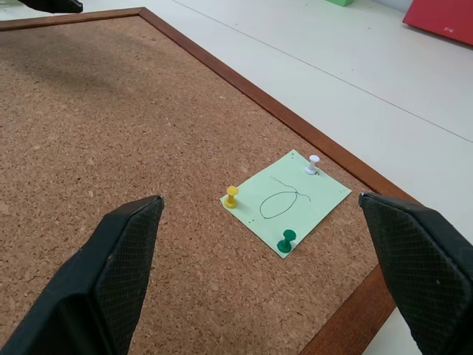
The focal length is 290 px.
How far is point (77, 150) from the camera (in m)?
0.181
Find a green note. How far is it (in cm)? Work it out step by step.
Position in the image: (286, 202)
Edge pixels: (258, 172), (315, 225)
Apparent size = √((315 - 258)² + (225 - 172)²) = 78 px
Real size ≈ 4.9 cm
Depth = focal length × real size / apparent size = 290 × 4.9 / 78 = 18.2 cm
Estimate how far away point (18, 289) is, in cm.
12.3
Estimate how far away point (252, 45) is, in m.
0.340
